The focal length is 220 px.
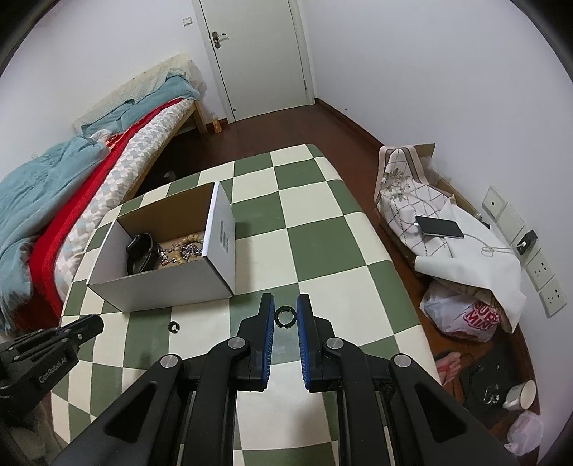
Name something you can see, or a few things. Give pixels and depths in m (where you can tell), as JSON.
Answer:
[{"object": "open white cardboard box", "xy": [172, 289], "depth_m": 0.196}, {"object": "phone", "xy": [439, 228], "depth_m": 0.494}, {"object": "white door", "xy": [258, 54], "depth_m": 1.458}, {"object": "black watch", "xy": [141, 251], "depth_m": 0.274}, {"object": "cup", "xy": [519, 394]}, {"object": "small dark ring", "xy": [174, 327]}]

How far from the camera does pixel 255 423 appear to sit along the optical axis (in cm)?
13.6

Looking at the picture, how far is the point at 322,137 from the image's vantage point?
4.501 ft

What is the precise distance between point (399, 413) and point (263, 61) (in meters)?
2.29

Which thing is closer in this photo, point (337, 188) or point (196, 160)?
point (337, 188)

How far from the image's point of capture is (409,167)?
0.61 meters

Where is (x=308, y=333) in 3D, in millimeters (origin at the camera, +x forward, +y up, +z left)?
(80, -34, -9)

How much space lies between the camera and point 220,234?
0.21 m

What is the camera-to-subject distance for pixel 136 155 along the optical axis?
0.69 m

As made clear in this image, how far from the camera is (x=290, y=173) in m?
0.35

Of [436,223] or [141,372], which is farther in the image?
[436,223]

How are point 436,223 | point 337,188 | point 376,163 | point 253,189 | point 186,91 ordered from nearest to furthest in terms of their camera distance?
point 337,188, point 253,189, point 436,223, point 376,163, point 186,91

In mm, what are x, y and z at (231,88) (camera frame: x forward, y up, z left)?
(1677, 1473, 510)

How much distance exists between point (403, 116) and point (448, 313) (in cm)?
83.4

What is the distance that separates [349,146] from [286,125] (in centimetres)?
64.0

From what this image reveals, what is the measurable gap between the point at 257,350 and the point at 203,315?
16.1cm

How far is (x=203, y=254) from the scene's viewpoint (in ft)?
0.56

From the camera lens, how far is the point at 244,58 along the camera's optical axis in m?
1.47
